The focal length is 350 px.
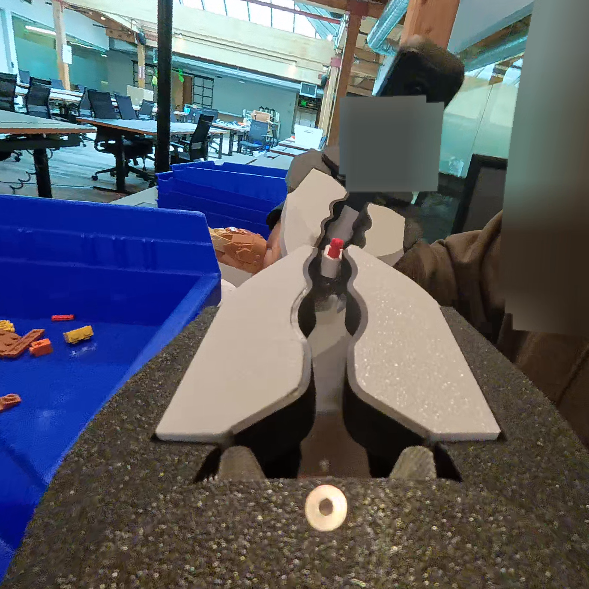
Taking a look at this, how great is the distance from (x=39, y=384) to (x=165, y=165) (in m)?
1.383

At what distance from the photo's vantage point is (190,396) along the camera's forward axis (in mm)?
75

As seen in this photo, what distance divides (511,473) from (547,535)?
0.011m

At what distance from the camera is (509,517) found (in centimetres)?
4.8

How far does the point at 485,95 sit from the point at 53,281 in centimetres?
429.5

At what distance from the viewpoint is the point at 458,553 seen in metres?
0.045

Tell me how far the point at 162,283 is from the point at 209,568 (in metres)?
0.282

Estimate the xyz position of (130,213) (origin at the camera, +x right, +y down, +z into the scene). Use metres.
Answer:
(-0.128, -0.067, 0.288)

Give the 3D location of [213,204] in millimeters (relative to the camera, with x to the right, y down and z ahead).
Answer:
(-168, -198, 758)

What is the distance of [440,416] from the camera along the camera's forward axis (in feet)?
0.215

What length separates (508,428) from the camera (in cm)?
6.2

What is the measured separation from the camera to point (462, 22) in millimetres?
3929

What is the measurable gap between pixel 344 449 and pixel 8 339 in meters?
0.269

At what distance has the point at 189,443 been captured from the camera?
6.7 centimetres

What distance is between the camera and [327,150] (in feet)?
0.750

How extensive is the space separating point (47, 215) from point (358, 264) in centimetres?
28.4

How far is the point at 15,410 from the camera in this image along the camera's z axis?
232 millimetres

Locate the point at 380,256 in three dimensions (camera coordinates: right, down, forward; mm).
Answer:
(45, -20, 171)
